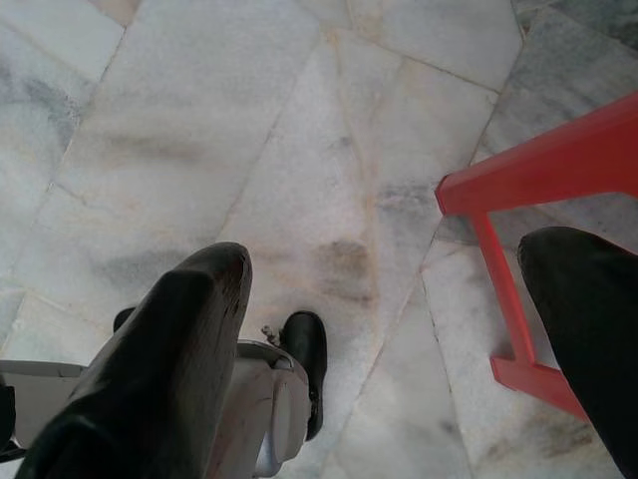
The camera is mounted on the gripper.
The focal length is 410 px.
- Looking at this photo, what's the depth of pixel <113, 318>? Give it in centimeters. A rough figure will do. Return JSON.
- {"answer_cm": 68}
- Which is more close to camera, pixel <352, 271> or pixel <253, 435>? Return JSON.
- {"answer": "pixel <253, 435>"}
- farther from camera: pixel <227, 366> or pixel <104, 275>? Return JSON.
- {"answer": "pixel <104, 275>"}
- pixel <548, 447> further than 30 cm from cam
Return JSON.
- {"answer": true}
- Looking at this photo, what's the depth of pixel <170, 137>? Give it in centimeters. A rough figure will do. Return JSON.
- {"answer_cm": 69}
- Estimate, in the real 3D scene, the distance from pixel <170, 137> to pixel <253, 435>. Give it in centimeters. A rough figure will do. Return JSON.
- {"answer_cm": 58}
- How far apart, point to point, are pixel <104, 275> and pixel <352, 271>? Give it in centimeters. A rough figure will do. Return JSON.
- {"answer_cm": 42}
